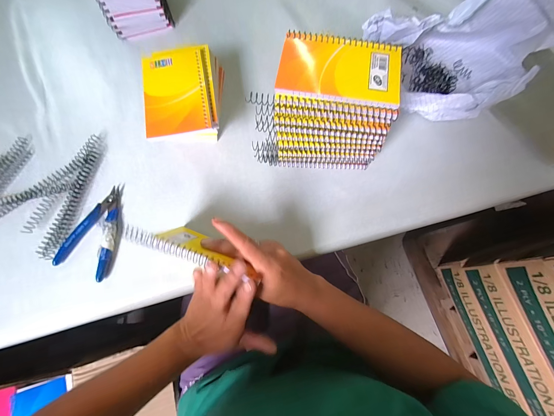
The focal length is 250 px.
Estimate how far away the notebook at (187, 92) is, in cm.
33.7
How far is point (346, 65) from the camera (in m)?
0.270
